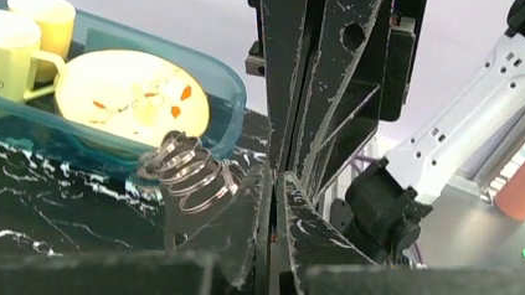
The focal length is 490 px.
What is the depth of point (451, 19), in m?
0.767
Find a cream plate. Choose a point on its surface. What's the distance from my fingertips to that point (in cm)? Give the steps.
Where the fingertips would meet: pixel (277, 183), depth: about 14.9 cm
Cream plate: pixel (129, 91), depth: about 66.7 cm
Ahead = object depth - fingertip depth = 66.7 - 14.9 = 51.8 cm
Right of the fingertips: about -21.0 cm
Down from the fingertips: about -6.1 cm
Straight-line distance = sqrt(ahead^2 + right^2 + down^2) = sqrt(51.8^2 + (-21.0)^2 + (-6.1)^2) = 56.2 cm
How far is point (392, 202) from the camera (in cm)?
52.8
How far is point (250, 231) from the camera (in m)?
0.092
